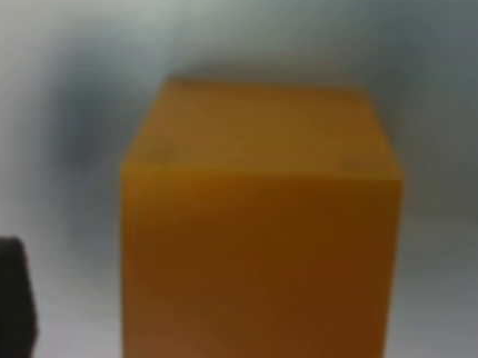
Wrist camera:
Relative to the gripper's fingertips, the orange block seen at [260, 214] is positioned 0.5 cm to the left, 2.1 cm up and 1.6 cm back.
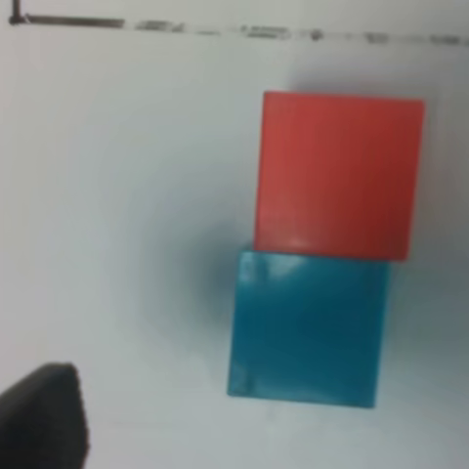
Relative to the gripper's fingertips, the red cube seen at [336, 175] is positioned 0.7 cm to the right, 2.8 cm up and 5.8 cm forward.
